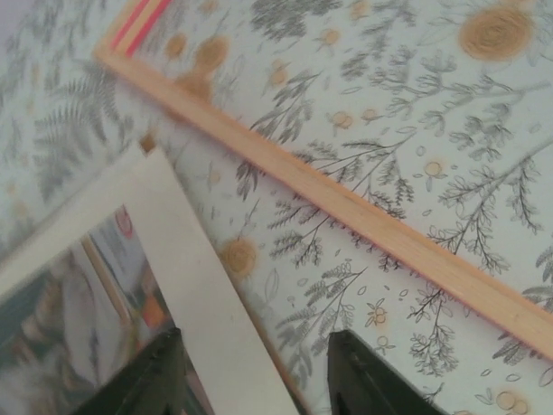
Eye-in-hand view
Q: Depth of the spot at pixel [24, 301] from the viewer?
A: 12.2 inches.
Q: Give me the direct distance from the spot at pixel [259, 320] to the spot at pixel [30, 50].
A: 15.0 inches.
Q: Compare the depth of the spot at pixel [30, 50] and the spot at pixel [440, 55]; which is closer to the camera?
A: The spot at pixel [440, 55].
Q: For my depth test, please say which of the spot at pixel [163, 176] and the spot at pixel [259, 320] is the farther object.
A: The spot at pixel [163, 176].
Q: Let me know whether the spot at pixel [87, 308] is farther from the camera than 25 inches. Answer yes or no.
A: No.
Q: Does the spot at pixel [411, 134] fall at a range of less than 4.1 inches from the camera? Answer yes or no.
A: No.
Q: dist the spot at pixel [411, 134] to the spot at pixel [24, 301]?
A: 12.9 inches.
